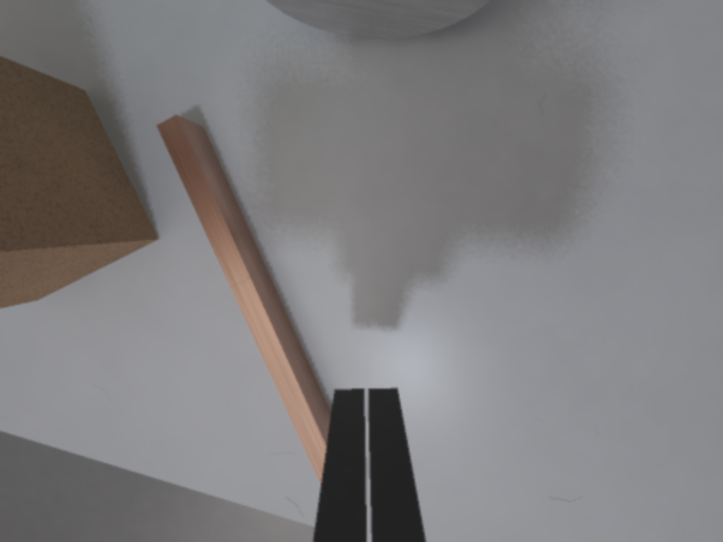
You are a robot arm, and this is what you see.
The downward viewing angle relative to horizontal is 79°.
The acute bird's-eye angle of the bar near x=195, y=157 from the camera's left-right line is 67°.
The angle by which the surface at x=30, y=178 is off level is 90°.
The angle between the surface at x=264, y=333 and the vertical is 89°.
